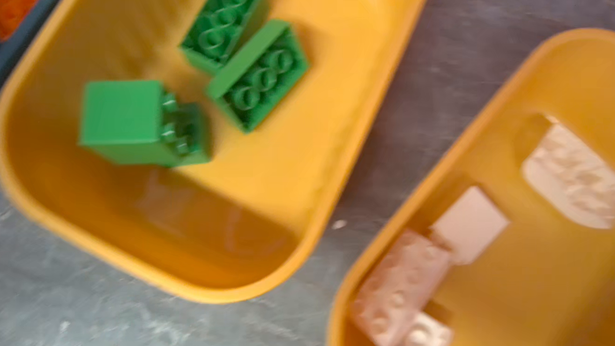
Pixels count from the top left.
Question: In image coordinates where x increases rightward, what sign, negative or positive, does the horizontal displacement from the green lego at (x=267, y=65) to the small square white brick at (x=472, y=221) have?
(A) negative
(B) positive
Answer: B

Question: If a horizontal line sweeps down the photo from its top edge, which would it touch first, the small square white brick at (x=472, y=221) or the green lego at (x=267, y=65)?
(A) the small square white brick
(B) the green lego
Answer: B

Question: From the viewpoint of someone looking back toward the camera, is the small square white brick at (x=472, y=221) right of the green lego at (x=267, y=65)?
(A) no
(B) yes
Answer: A

